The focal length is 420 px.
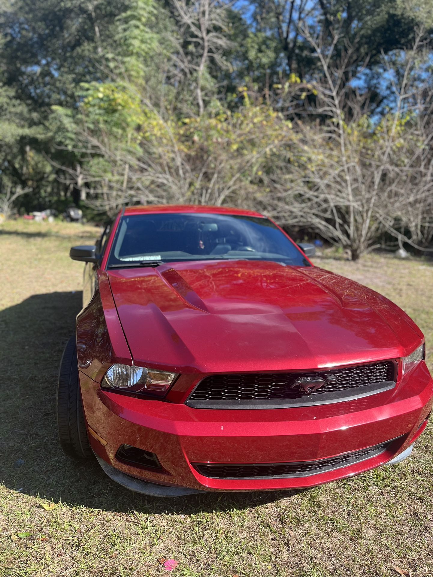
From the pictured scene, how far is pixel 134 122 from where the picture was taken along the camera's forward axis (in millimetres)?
11477

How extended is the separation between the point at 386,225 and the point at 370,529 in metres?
8.39

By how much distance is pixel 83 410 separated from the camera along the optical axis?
2133mm

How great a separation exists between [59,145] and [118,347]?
873 inches

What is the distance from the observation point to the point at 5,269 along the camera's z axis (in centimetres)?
807

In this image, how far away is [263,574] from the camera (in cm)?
173

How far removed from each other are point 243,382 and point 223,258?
156cm

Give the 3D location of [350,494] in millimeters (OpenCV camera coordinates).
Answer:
(706, 1081, 2230)

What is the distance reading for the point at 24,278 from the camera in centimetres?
741

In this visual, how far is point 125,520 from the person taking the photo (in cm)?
199

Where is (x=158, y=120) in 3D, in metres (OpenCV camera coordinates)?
(-1.34, -3.91, 9.88)

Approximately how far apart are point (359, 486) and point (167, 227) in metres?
2.25

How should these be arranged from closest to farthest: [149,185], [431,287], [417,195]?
[431,287], [417,195], [149,185]

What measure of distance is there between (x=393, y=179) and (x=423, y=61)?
2.85 meters

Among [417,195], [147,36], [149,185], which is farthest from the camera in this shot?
[147,36]

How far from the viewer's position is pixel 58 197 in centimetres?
3064

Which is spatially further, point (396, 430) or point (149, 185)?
point (149, 185)

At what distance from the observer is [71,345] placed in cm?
256

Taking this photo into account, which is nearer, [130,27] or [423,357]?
[423,357]

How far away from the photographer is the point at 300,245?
394cm

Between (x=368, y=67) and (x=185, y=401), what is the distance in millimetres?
17414

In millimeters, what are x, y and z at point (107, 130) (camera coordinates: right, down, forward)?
(-3235, -4698, 12617)
